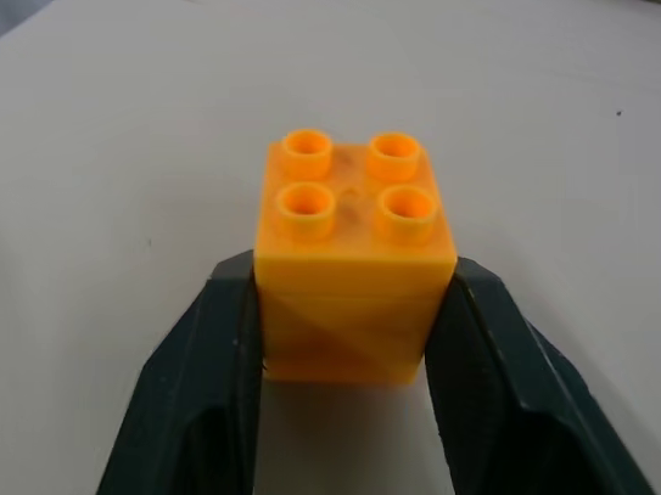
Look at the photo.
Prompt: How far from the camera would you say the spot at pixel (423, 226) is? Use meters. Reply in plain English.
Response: Seen from the camera, the spot at pixel (423, 226) lies at a depth of 0.075 meters.

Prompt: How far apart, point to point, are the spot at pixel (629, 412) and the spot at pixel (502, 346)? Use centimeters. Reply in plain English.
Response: The distance of the spot at pixel (629, 412) from the spot at pixel (502, 346) is about 6.1 centimeters.

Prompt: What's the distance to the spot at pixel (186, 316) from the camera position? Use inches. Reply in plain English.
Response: From where the picture was taken, the spot at pixel (186, 316) is about 2.8 inches away.

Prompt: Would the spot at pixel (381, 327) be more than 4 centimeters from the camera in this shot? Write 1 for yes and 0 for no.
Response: 1

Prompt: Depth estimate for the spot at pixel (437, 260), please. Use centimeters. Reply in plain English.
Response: In this image, the depth of the spot at pixel (437, 260) is roughly 7.5 centimeters.

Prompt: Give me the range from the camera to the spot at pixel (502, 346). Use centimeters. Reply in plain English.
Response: Looking through the camera, the spot at pixel (502, 346) is about 6.6 centimeters away.

